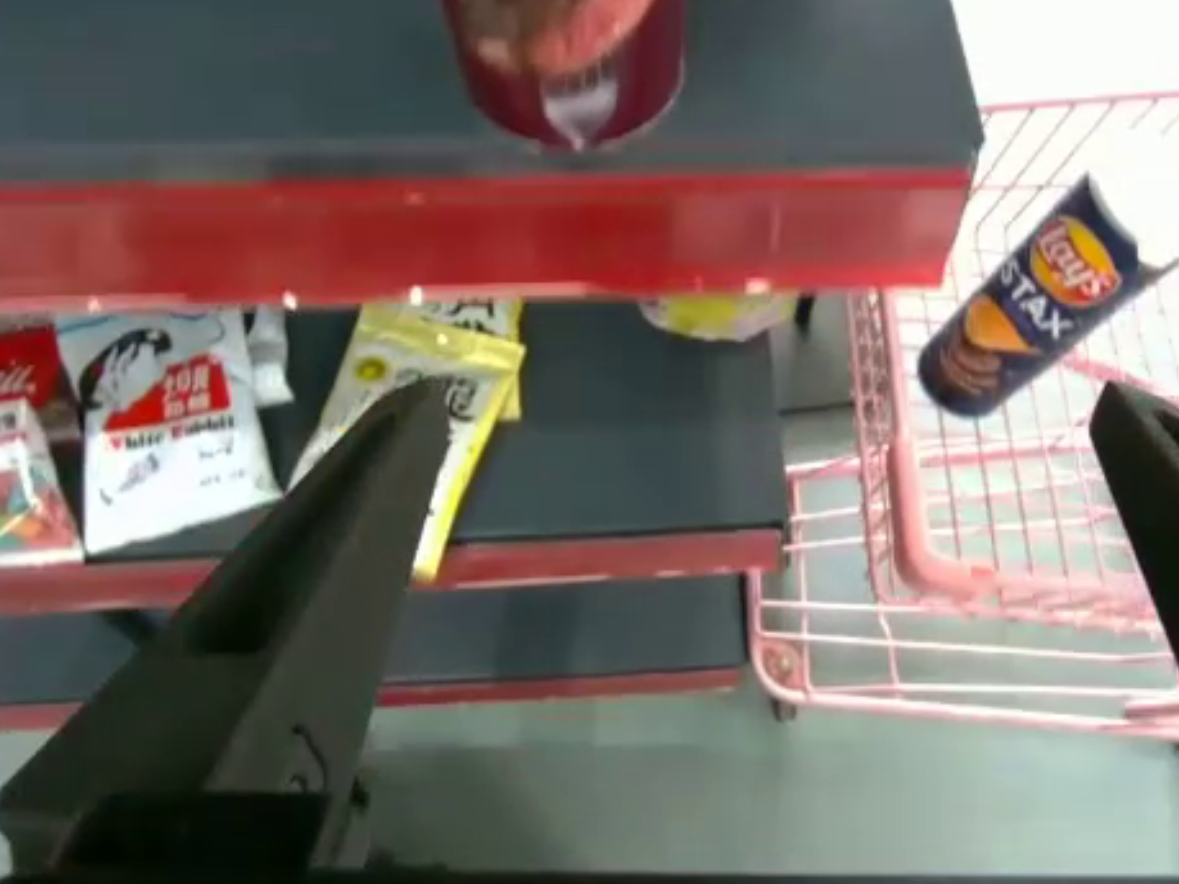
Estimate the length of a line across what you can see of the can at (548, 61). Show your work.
Physical span ≈ 5.7 cm
Endpoints: (461, 61), (681, 61)
Span in the image = 681 − 461 = 220 px
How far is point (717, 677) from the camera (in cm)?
101.1
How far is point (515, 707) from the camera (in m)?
1.073
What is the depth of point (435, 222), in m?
0.248
